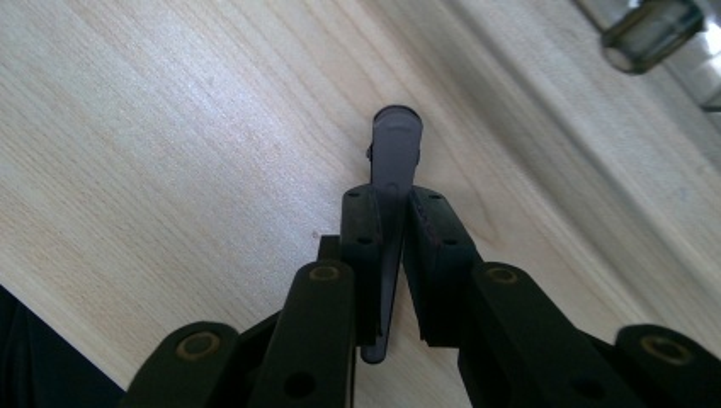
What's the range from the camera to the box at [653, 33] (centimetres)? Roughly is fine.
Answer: Its depth is about 6 centimetres.
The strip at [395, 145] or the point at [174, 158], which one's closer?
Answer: The strip at [395, 145], I think.
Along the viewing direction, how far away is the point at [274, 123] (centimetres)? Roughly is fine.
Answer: Close to 11 centimetres.
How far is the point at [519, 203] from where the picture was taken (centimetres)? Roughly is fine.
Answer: 11 centimetres or so.
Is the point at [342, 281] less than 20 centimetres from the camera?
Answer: yes
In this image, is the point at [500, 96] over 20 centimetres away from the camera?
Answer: no
